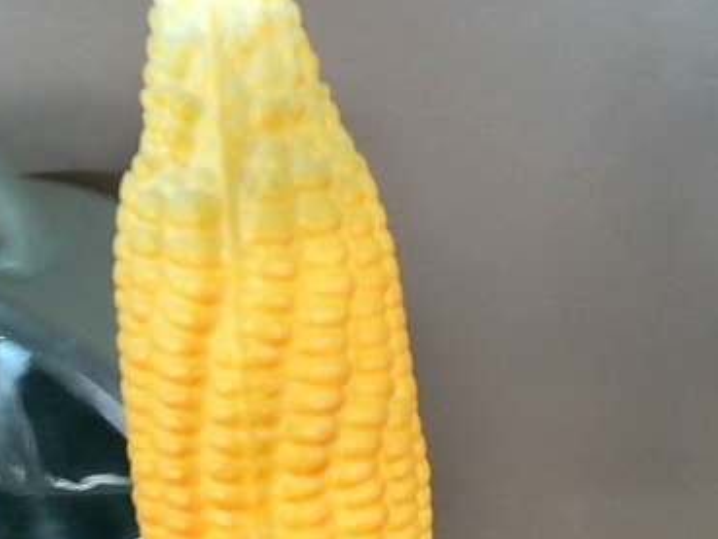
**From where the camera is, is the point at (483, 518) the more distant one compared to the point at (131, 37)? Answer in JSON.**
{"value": true}

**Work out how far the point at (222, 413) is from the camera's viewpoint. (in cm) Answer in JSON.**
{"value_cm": 10.1}

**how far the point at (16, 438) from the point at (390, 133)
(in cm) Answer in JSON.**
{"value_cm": 21.6}

